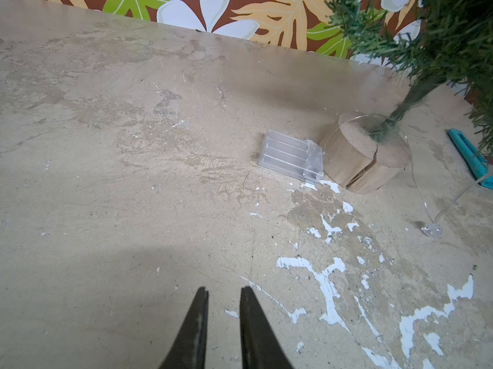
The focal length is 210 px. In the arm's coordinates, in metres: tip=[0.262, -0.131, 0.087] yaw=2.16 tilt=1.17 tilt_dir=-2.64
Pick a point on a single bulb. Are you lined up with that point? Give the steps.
Single bulb: at (433, 228)
Where the gripper would land if lowered vertically: (202, 324)
Offset right in the image ≈ 0.281 m
Offset up in the image ≈ 0.100 m
Image right, in the arm's axes = (cos(yaw), sin(yaw)) = (cos(2.16), sin(2.16)) = (-0.556, 0.831)
Image up, in the arm's axes = (-sin(yaw), cos(yaw)) = (-0.831, -0.556)
Move = offset right · image right + offset up · image up = 0.281 · (-0.556, 0.831) + 0.100 · (-0.831, -0.556) = (-0.239, 0.178) m
Goal = tip + move = (0.262, -0.131) + (-0.239, 0.178) = (0.023, 0.047) m
Length of the move = √((-0.239)² + 0.178²) = 0.298 m
Lined up (within 0.02 m)? 0.298 ≥ 0.02, so no
